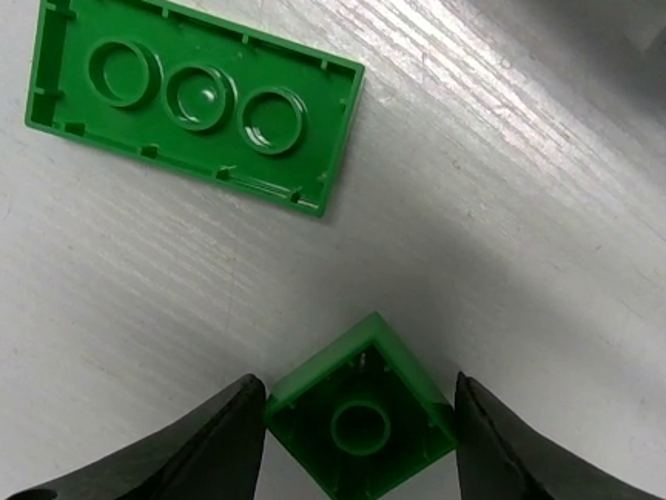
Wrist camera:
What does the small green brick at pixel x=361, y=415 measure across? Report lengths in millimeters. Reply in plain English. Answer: Measured across, the small green brick at pixel x=361, y=415 comes to 35 mm.
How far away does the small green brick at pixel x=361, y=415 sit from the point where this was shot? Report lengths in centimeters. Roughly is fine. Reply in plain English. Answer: Relative to the camera, the small green brick at pixel x=361, y=415 sits at a depth of 14 cm.
